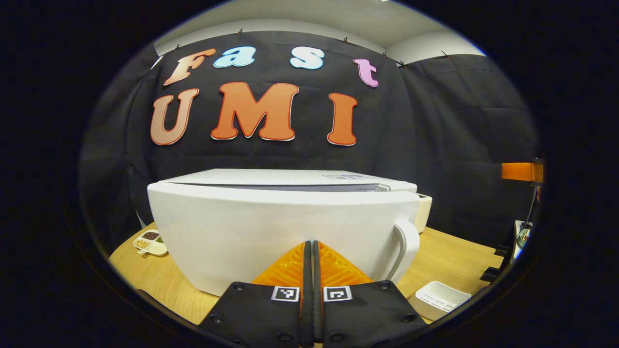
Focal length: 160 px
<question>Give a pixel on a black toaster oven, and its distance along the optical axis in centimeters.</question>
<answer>I can't see the black toaster oven here.</answer>
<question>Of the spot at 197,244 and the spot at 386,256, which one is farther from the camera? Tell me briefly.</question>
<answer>My answer is the spot at 386,256.</answer>
